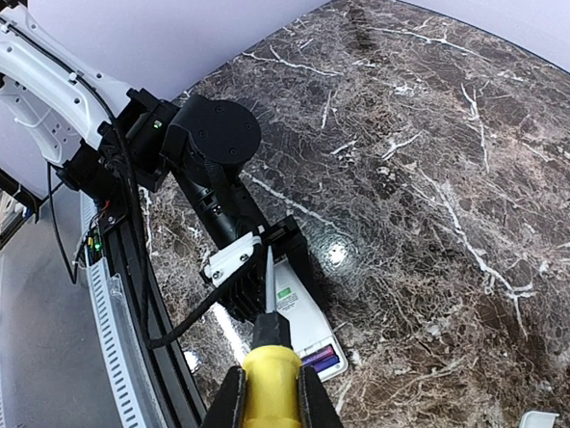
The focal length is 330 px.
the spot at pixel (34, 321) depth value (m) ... 0.479
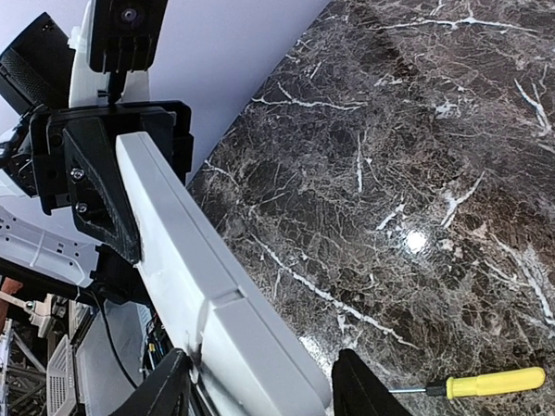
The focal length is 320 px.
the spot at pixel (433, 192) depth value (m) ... 0.299
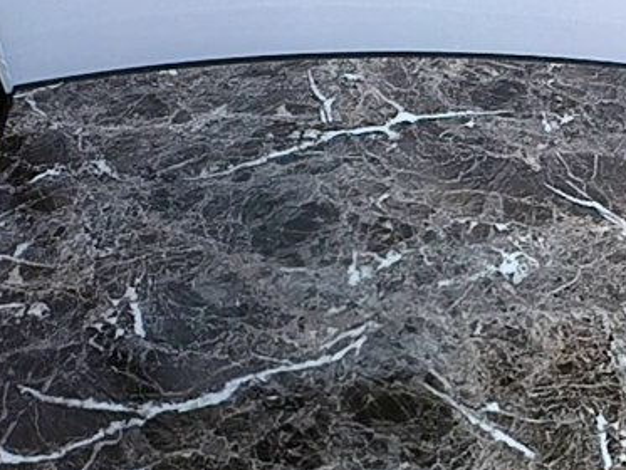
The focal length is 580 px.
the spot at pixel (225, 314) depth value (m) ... 0.369
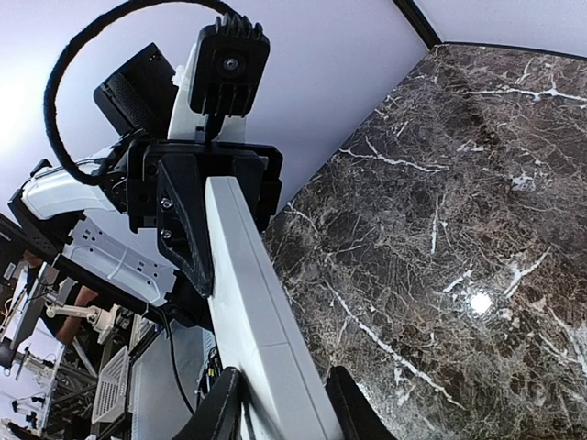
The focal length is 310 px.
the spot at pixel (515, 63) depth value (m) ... 0.377
